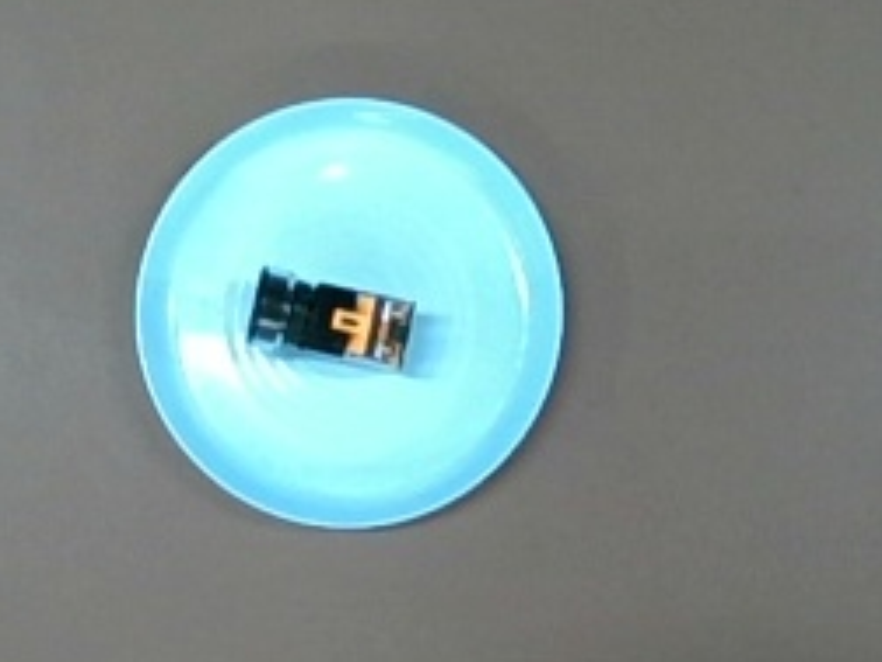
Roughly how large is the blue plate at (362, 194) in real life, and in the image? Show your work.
Real span ≈ 18.5 cm
Edge pixels: (350, 99), (350, 527)
Span in pixels = 527 - 99 = 428 px
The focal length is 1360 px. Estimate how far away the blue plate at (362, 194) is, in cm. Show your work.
Depth = focal length × real span / span in pixels = 1360 × 18.5 / 428 = 58.8 cm
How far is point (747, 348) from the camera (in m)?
0.602
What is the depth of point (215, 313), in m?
0.600
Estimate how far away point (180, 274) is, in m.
0.599
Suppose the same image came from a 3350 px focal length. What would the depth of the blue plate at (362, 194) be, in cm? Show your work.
Depth = focal length × real span / span in pixels = 3350 × 18.5 / 428 = 144.8 cm
